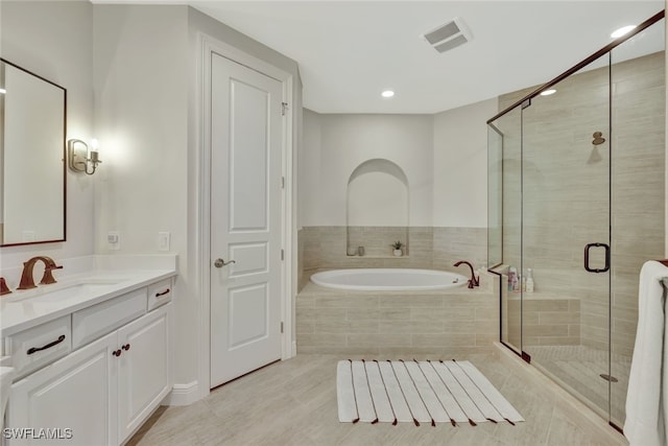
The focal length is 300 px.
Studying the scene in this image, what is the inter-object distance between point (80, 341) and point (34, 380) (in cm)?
22

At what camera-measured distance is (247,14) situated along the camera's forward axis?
2.00 meters

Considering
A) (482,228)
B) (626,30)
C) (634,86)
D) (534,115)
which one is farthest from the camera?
(482,228)

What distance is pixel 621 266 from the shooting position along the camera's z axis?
196 centimetres

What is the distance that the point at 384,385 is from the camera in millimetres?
2189

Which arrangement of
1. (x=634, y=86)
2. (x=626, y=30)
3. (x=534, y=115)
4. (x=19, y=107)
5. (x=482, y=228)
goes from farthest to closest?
1. (x=482, y=228)
2. (x=534, y=115)
3. (x=626, y=30)
4. (x=634, y=86)
5. (x=19, y=107)

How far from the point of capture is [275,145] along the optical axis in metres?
2.49

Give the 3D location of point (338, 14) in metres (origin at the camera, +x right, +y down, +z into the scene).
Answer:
(0.03, -1.42, 2.01)

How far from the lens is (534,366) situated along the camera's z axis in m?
2.31

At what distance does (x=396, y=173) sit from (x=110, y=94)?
10.7 ft

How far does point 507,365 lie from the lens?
2502 millimetres

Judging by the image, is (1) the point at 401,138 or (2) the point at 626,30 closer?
(2) the point at 626,30

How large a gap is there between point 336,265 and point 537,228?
2269mm

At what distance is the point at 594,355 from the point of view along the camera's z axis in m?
2.12

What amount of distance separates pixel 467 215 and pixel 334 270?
5.94 feet

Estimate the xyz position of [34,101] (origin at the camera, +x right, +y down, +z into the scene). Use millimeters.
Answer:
(-1585, -642, 1564)

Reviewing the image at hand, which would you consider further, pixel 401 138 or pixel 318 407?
pixel 401 138

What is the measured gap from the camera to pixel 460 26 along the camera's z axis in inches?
83.0

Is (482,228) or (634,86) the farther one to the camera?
(482,228)

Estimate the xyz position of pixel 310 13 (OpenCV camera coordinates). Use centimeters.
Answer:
(-16, -142, 200)

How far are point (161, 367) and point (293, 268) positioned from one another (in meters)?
1.20

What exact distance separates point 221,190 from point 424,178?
2821 mm

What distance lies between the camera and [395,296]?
275 cm
